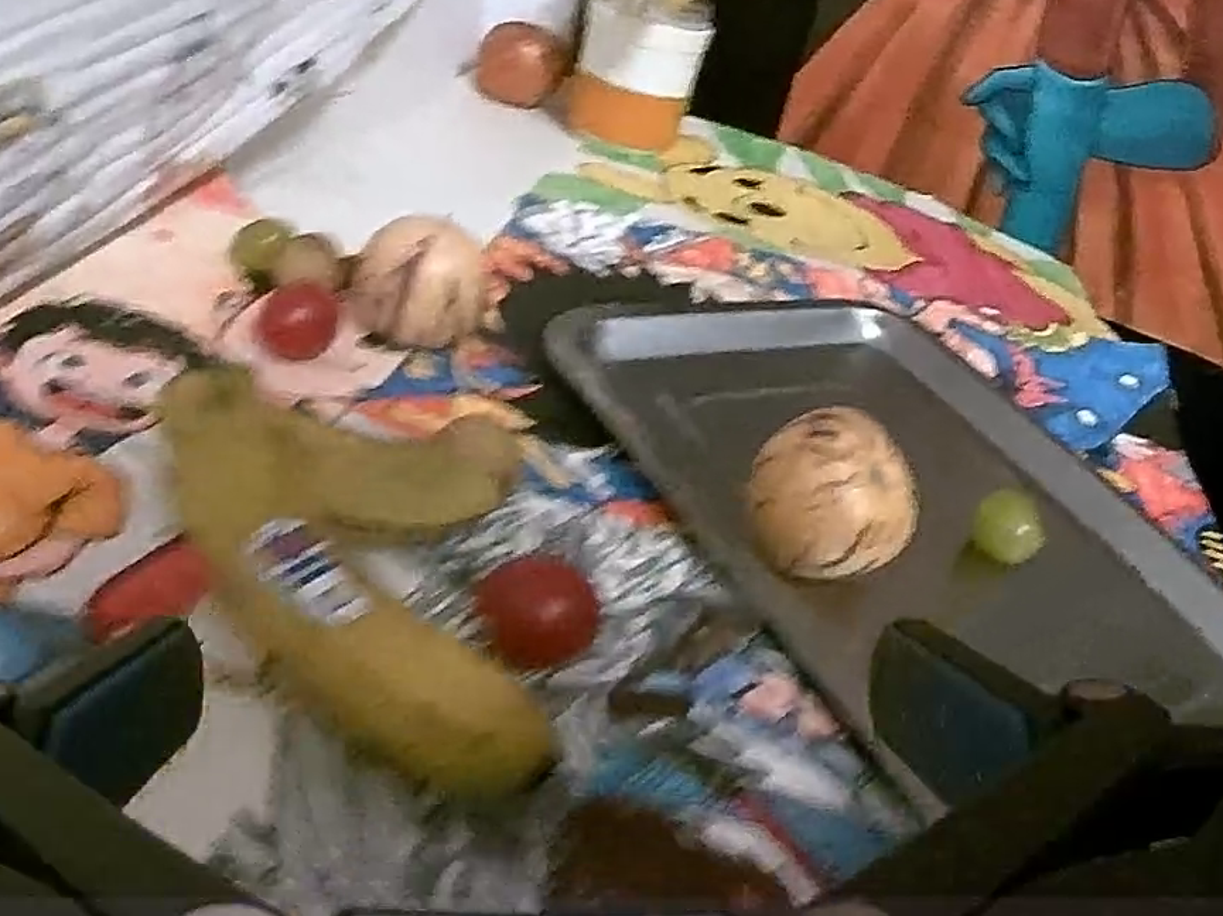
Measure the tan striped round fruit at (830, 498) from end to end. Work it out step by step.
Actual size ≈ 5.3 cm
Edge pixels: (809, 412), (850, 578)
Apparent size = √((850 − 809)² + (578 − 412)²) = 171 px
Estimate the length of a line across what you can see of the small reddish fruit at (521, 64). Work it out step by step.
Actual size ≈ 6.4 cm
Edge pixels: (476, 51), (561, 77)
Apparent size = √((561 − 476)² + (77 − 51)²) = 89 px
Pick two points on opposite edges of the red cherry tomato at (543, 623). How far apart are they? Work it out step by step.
Actual size ≈ 2.9 cm
Edge pixels: (519, 559), (559, 664)
Apparent size = √((559 − 519)² + (664 − 559)²) = 112 px
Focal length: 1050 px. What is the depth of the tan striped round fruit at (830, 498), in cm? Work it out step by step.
Depth = focal length × actual size / apparent size = 1050 × 5.3 / 171 = 32.5 cm
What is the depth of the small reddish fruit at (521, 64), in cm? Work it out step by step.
Depth = focal length × actual size / apparent size = 1050 × 6.4 / 89 = 75.5 cm
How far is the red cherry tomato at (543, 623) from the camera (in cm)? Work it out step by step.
Depth = focal length × actual size / apparent size = 1050 × 2.9 / 112 = 27.2 cm
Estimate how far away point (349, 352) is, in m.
0.39
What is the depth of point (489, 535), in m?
0.31
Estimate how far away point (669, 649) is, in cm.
28.2
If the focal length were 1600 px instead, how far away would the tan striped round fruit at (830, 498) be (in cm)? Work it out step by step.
Depth = focal length × actual size / apparent size = 1600 × 5.3 / 171 = 49.6 cm
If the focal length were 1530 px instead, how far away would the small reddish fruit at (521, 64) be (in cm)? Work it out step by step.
Depth = focal length × actual size / apparent size = 1530 × 6.4 / 89 = 110.0 cm
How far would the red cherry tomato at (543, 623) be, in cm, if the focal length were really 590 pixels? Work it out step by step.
Depth = focal length × actual size / apparent size = 590 × 2.9 / 112 = 15.3 cm
